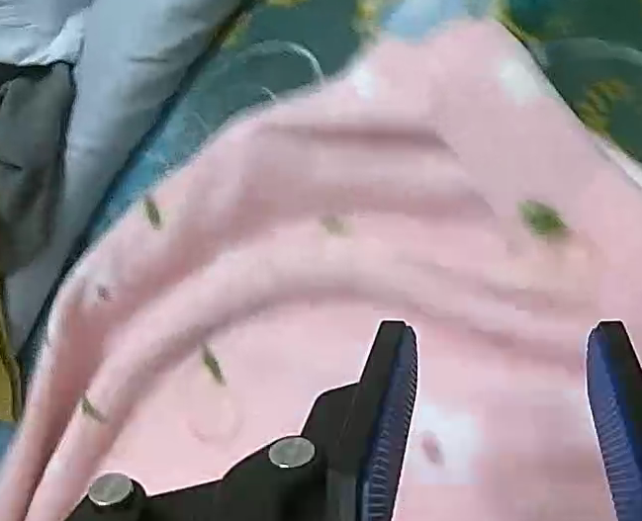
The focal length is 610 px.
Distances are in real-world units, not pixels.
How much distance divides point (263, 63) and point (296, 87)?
0.106 feet

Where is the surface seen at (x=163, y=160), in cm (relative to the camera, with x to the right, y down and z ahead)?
(-9.4, -5.5, 34.7)

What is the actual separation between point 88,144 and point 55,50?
3.10 inches

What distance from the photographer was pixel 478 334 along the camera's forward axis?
19.2 centimetres

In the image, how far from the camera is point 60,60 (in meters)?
0.368

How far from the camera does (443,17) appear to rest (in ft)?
0.804

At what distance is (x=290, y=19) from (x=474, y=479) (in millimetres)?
240

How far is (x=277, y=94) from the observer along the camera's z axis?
29.8 centimetres

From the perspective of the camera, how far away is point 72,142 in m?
0.355

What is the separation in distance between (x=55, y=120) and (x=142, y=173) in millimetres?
71

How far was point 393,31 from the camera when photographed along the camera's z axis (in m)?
0.261

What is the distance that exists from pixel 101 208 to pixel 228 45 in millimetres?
134

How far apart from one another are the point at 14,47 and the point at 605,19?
1.187 ft

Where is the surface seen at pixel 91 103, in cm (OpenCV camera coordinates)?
(-14.6, -8.9, 34.8)

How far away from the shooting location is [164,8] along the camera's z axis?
32.1 cm

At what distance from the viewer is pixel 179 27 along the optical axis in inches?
12.68

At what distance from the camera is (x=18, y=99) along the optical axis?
13.94 inches

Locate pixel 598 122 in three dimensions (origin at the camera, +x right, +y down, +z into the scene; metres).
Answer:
(0.097, -0.049, 0.195)
